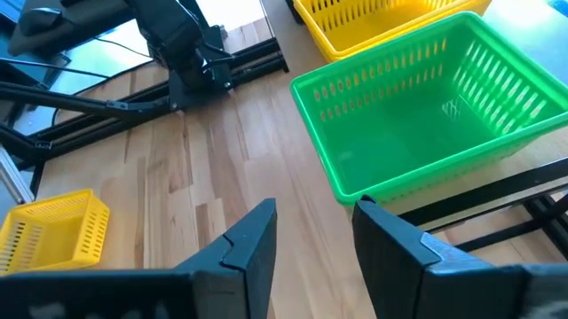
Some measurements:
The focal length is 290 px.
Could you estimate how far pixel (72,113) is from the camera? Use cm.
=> 63.8 centimeters.
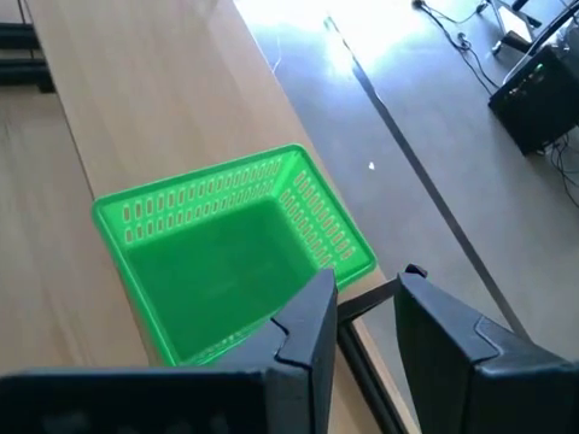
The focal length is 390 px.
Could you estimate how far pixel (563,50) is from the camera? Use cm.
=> 224.5 centimeters.
